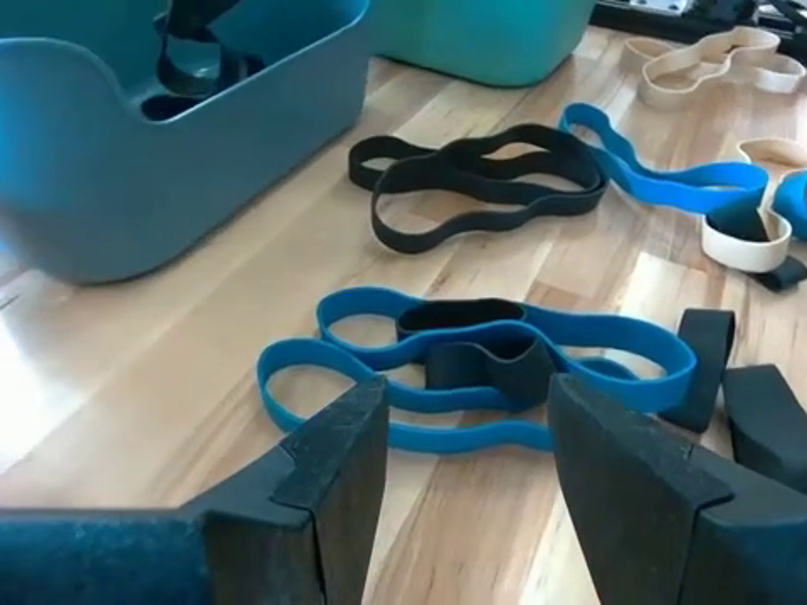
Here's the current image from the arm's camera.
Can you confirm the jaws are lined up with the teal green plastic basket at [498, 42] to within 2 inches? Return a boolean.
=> False
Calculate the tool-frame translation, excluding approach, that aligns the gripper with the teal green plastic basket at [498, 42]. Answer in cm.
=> You'd move 4.2 centimetres right and 10.2 centimetres up.
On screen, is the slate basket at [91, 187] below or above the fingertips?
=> The slate basket at [91, 187] appears above the fingertips in the picture.
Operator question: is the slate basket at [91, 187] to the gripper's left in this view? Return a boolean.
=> True
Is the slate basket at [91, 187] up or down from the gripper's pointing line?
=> It's up in the gripper's frame.
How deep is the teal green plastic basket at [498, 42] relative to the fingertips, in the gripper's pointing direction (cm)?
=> Estimated 34.6 centimetres.
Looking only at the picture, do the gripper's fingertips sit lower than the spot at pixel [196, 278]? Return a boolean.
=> True.
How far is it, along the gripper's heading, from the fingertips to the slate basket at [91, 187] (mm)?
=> Roughly 117 millimetres ahead of the tips.
